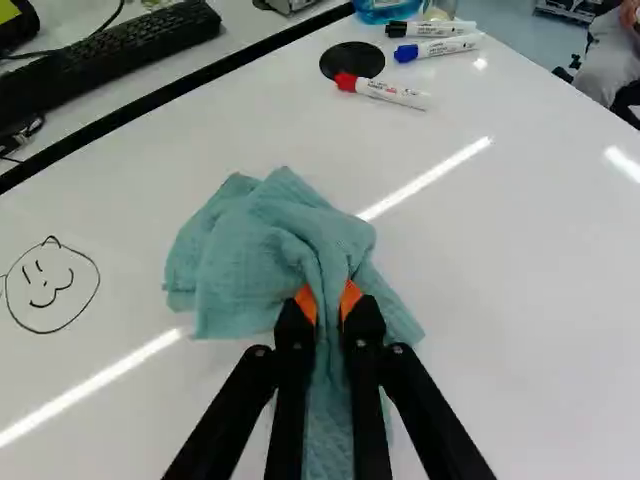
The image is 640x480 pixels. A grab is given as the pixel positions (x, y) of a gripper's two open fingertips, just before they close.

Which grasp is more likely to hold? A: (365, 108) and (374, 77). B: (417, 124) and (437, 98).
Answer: A

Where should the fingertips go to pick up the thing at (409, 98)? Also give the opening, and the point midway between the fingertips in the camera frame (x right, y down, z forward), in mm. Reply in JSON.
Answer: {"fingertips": [[375, 112], [400, 81]], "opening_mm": 63, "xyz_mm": [73, -186, 291]}

